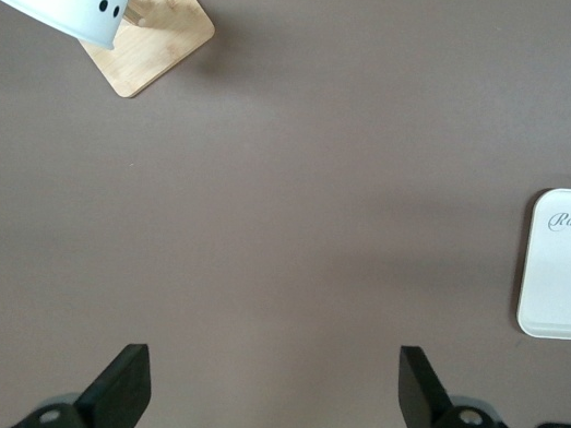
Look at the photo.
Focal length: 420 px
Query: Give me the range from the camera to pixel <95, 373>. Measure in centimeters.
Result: 66.1 centimetres.
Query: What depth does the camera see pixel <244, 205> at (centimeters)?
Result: 60.5 centimetres.
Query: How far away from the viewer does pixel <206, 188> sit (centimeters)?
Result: 60.3 centimetres.
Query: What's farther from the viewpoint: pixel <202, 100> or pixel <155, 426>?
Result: Pixel <155, 426>.
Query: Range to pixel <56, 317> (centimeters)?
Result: 64.8 centimetres.
